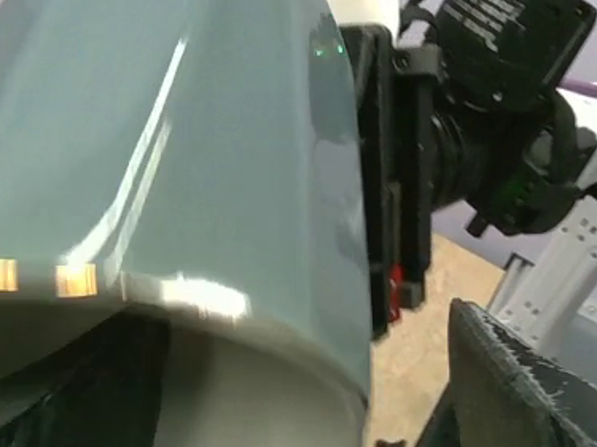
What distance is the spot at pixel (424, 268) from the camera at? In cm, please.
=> 23.5 centimetres
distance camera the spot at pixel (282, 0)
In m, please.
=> 0.147 metres
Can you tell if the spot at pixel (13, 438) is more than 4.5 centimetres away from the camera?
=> yes
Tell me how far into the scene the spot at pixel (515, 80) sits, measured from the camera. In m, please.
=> 0.275 metres
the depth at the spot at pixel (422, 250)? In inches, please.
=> 9.2 inches
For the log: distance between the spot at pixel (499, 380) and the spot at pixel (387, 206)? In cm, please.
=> 12.6 centimetres
